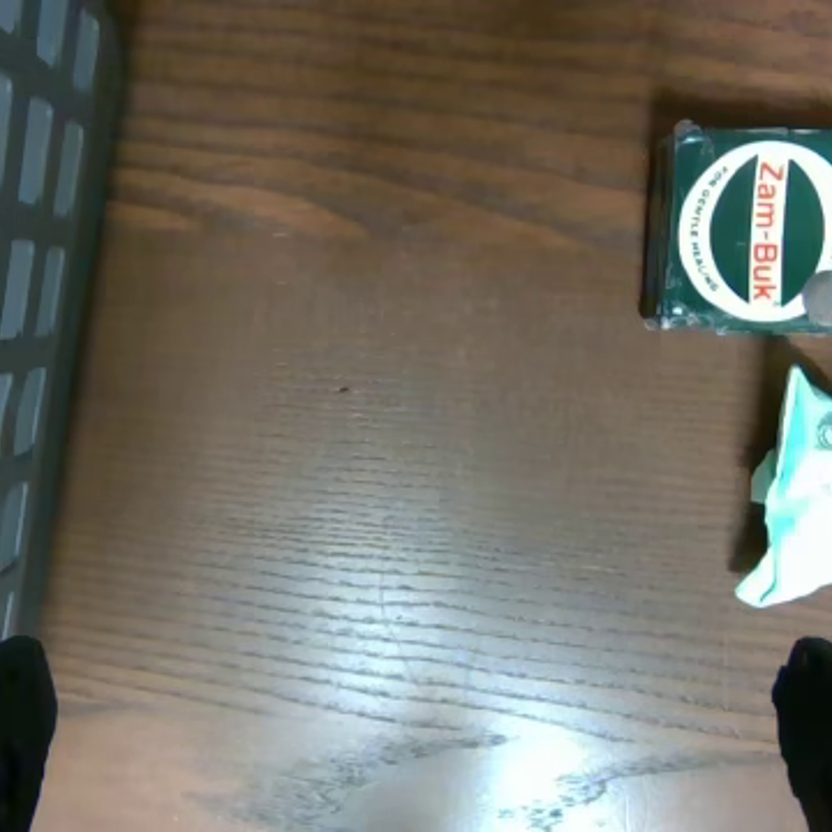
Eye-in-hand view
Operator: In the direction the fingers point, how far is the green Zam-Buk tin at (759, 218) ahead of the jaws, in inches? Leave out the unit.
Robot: 6.5
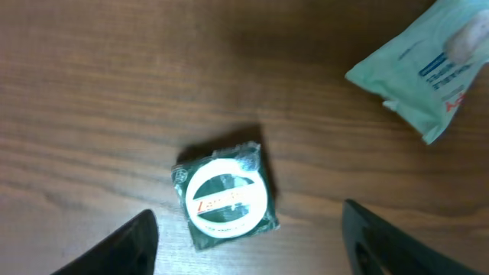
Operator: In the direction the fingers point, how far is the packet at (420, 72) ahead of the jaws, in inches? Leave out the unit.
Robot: 3.8
